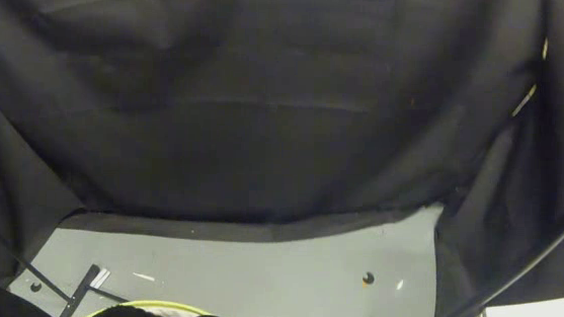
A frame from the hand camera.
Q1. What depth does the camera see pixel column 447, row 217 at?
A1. 116.0 centimetres

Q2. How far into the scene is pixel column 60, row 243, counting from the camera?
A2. 102.2 centimetres

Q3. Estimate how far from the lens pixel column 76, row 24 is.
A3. 64.9 centimetres

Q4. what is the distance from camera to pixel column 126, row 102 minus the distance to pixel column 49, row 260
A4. -12.7 centimetres

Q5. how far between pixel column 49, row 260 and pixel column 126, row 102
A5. 79.0 centimetres

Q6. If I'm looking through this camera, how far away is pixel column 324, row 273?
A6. 100.4 centimetres

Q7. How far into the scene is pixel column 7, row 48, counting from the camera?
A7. 59.5 centimetres

